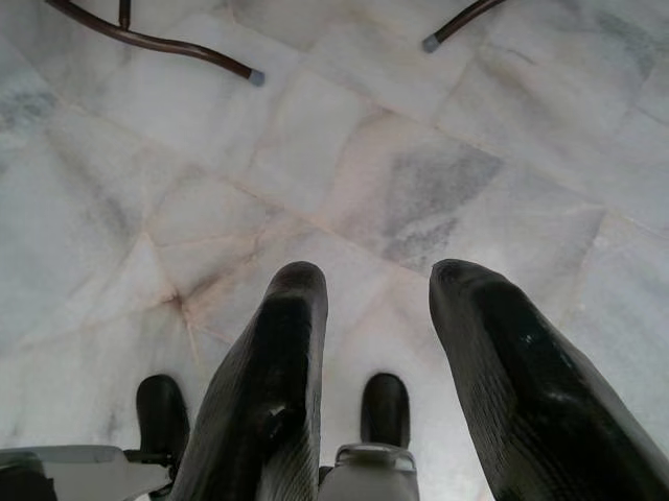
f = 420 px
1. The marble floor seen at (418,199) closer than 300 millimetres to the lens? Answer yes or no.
No.
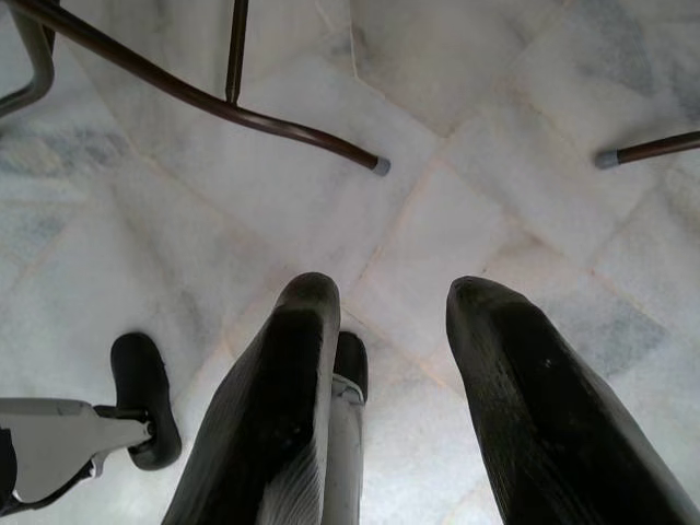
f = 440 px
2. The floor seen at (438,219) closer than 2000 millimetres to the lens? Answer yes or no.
Yes.
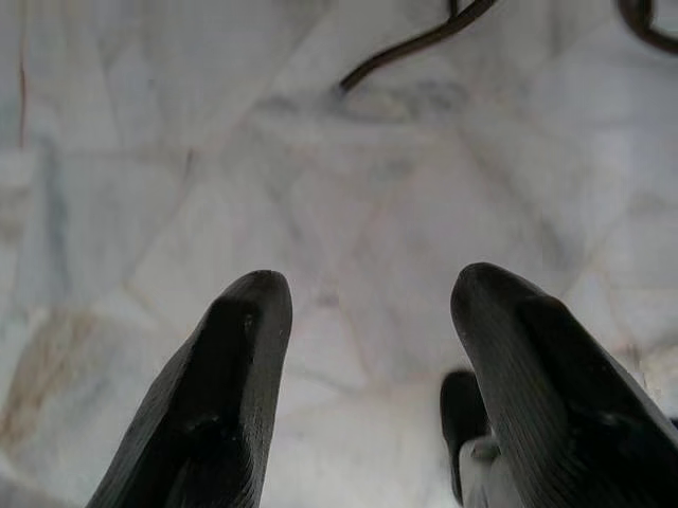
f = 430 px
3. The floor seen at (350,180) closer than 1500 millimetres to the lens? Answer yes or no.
Yes.
